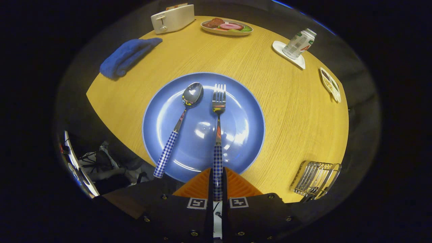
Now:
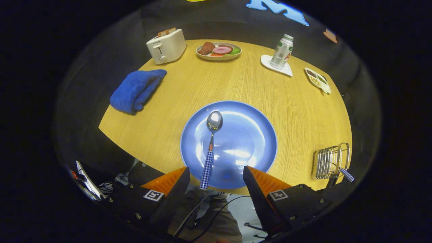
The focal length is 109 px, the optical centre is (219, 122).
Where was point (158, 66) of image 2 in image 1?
[157, 35]
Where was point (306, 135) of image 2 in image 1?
[301, 138]
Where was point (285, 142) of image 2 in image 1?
[273, 140]
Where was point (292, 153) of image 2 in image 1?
[278, 156]
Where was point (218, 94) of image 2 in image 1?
[208, 65]
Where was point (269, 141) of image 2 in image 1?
[254, 134]
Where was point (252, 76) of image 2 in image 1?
[257, 56]
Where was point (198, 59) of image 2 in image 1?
[199, 31]
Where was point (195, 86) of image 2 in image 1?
[186, 55]
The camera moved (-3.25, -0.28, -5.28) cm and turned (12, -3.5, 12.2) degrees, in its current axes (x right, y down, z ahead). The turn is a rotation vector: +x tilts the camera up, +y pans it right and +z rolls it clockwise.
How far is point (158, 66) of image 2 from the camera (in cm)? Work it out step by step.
Same point in image 1: (157, 35)
Lens distortion: too large to triangulate
Estimated depth ≈ 36.8 cm
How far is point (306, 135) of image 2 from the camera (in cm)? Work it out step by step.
Same point in image 1: (301, 138)
Lens distortion: too large to triangulate
Estimated depth ≈ 22.9 cm
